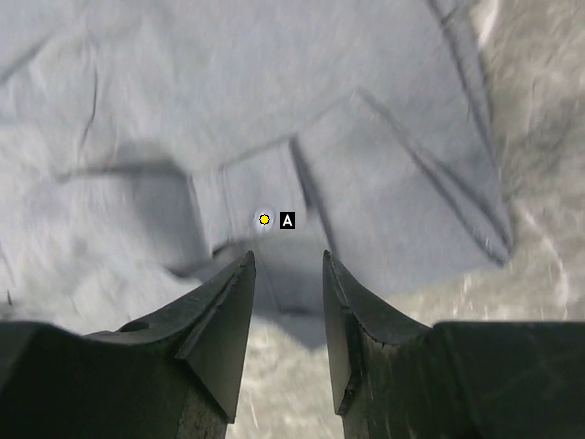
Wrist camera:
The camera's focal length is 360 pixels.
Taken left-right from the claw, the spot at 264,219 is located 0.018 metres to the left.
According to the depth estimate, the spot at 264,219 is 0.231 metres from the camera.
